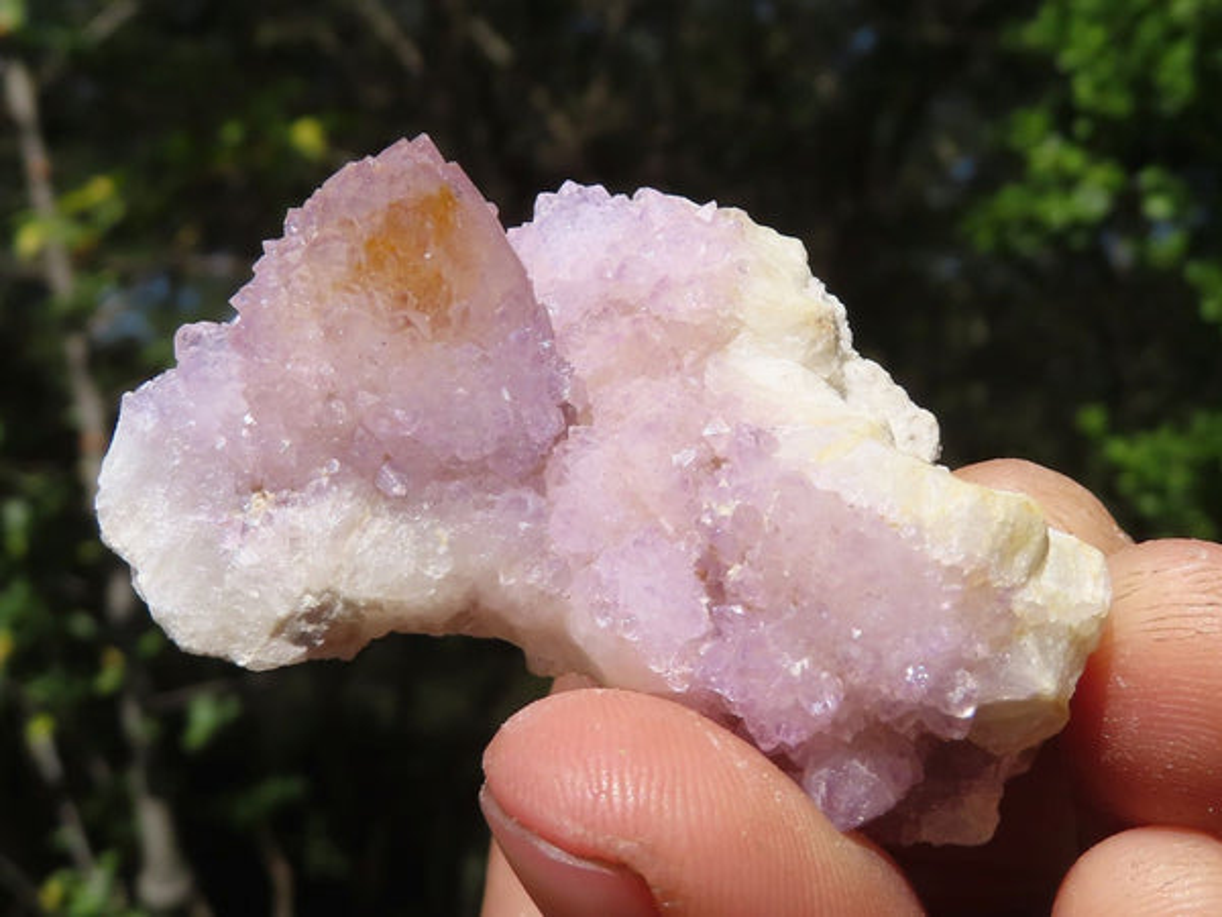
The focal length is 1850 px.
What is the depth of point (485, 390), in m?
0.121
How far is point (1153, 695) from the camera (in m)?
0.127
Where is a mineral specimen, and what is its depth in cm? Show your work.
Position in the image: (603, 490)
Edges: (180, 343), (1092, 644)
Size in the image = √((1092 − 180)² + (644 − 343)²) = 960 px
True size ≈ 6.3 cm
Depth = focal length × true size ÷ size in the image = 1850 × 6.3 ÷ 960 = 12.1 cm
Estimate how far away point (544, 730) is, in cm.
11.7
